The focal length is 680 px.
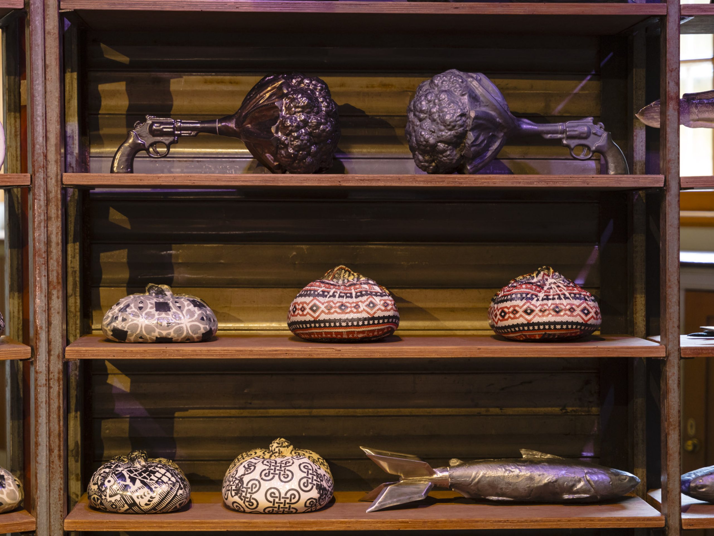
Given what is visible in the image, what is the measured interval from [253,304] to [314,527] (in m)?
0.72

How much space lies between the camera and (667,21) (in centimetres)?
183

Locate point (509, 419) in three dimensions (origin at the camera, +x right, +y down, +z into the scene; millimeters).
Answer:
(496, 491, 2208)

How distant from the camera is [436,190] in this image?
2.13 metres

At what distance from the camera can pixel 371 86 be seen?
217 cm

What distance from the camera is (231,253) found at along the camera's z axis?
217 cm

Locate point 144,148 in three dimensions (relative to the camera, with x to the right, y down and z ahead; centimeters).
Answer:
(-62, -35, 197)

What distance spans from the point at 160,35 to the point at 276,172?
623 mm

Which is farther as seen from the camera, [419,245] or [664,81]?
[419,245]

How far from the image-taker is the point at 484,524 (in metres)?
1.81

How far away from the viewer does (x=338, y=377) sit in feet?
7.17

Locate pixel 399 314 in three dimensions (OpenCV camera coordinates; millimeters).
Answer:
(137, 149, 2184)

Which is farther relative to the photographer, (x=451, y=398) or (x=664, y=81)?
(x=451, y=398)

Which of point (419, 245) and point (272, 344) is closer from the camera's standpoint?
point (272, 344)

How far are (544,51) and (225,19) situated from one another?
101 centimetres

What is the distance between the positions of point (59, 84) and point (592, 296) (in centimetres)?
156

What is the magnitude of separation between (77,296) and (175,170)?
0.50m

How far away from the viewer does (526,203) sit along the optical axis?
2.20 m

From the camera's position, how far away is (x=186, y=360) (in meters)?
2.15

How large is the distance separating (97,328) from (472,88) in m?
1.36

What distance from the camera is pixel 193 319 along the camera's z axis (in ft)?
6.11
